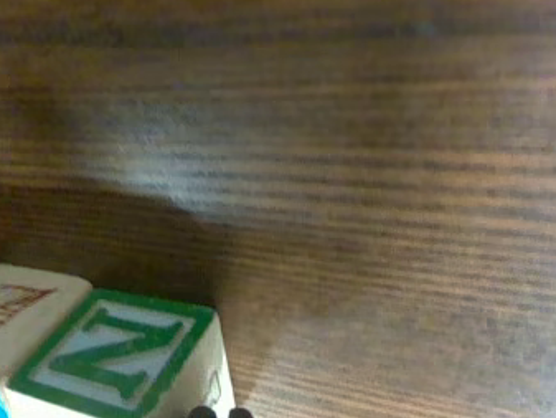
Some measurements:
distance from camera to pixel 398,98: 7.2 centimetres.
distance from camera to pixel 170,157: 8.8 centimetres.
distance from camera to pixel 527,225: 7.4 centimetres.
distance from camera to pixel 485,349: 8.6 centimetres.
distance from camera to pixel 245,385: 11.0 centimetres.
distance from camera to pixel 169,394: 8.5 centimetres.
